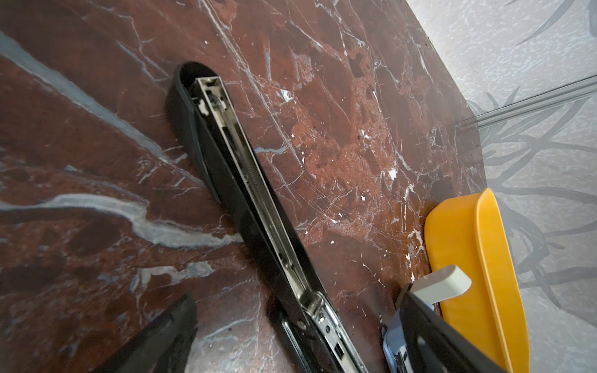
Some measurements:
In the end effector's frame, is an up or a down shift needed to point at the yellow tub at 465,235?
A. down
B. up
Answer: A
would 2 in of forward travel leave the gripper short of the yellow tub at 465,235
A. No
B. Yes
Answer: B
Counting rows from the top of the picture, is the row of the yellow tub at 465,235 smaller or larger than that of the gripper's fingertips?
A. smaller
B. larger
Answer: A
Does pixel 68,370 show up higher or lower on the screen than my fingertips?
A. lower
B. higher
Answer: A
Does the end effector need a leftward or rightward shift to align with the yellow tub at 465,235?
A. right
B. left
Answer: A
